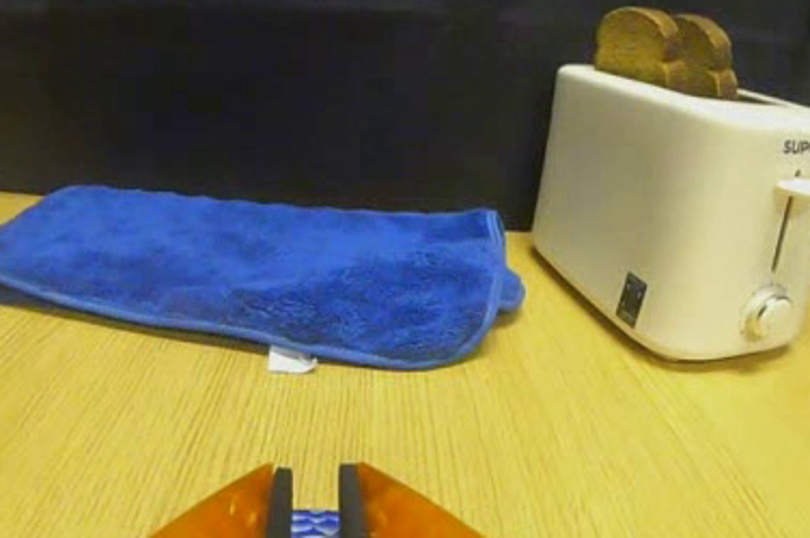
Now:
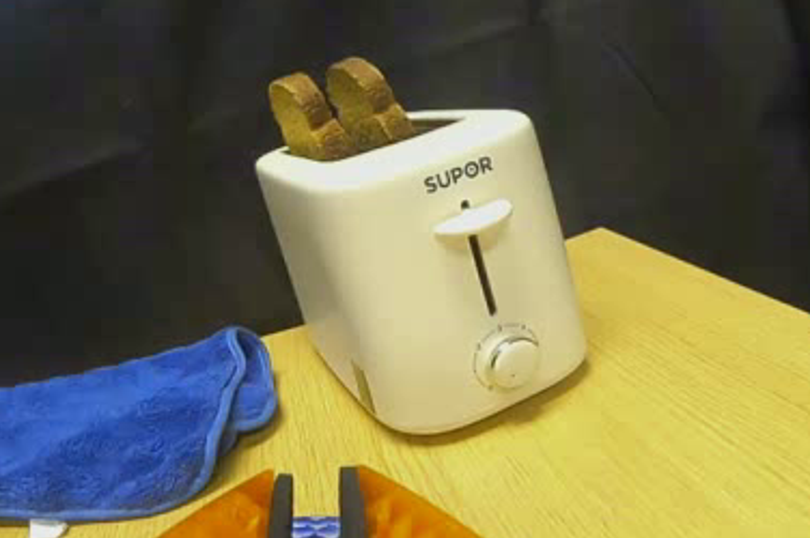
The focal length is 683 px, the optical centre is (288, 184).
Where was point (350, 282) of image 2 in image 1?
[683, 202]
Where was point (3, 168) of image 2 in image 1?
out of view
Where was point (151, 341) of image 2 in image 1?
[376, 198]
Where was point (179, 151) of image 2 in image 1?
[481, 32]
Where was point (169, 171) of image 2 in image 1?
[463, 46]
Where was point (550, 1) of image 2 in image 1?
out of view
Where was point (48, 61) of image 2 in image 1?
out of view
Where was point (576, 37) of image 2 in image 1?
out of view
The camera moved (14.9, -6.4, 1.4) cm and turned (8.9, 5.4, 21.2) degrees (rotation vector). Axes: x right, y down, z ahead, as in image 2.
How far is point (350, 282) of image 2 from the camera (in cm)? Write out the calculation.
Same point in image 1: (683, 202)
Lens distortion: too large to triangulate
Estimated depth ≈ 32.0 cm
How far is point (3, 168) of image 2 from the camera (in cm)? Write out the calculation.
Same point in image 1: out of view, so can't triangulate
Estimated depth ≈ 51.9 cm
